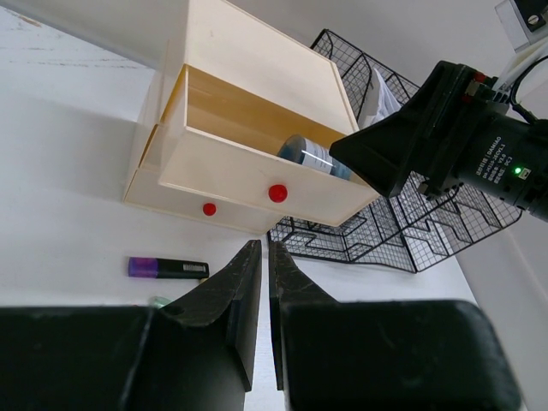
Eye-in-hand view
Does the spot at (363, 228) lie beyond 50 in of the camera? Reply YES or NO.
NO
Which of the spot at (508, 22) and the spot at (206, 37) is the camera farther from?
spot at (206, 37)
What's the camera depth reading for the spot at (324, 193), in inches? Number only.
14.0
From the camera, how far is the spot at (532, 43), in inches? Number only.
8.6
